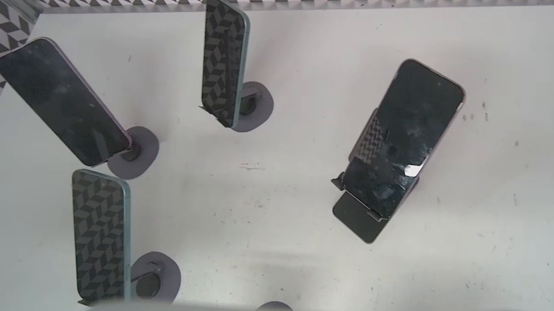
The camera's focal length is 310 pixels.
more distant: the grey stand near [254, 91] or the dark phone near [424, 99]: The grey stand
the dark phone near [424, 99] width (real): 0.069 meters
